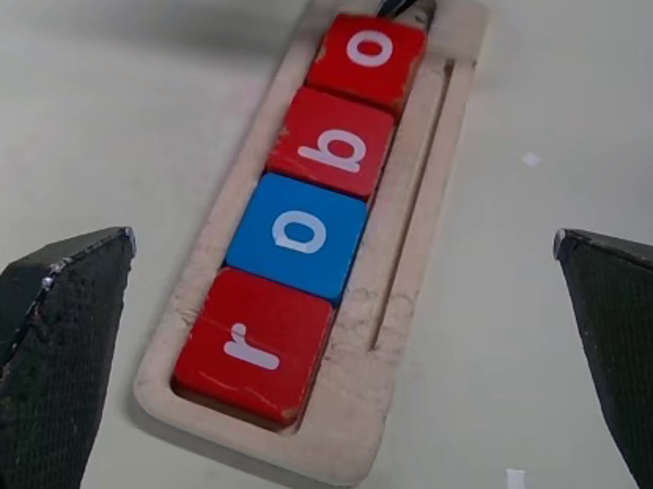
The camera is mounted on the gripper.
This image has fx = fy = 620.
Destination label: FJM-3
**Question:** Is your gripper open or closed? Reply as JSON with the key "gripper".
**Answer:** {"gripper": "open"}

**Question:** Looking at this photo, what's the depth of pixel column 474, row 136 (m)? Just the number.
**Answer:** 0.192

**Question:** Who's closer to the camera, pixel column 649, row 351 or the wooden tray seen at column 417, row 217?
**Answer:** pixel column 649, row 351

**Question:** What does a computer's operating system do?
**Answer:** It manages the computer's hardware and lets other programs run on it.

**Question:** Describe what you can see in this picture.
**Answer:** A light wooden tray holding a row of red and blue lettered blocks sits on a pale surface, with dark gripper fingers at either side of the view.

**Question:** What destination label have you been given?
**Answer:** The destination label is FJM-3.

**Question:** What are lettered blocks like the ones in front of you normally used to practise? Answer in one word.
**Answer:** Spelling

